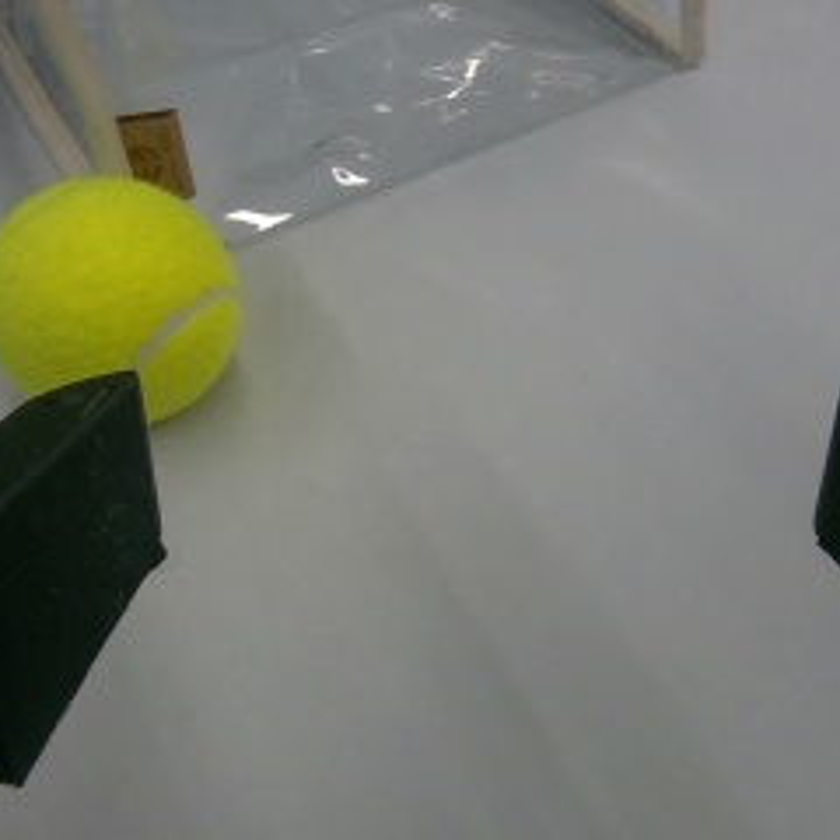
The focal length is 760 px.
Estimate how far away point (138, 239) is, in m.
0.18
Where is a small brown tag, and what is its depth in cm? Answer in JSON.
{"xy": [148, 131], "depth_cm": 21.7}
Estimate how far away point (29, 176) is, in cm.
28.3
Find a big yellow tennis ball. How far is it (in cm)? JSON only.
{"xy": [106, 285], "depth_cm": 17.7}
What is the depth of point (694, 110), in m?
0.30
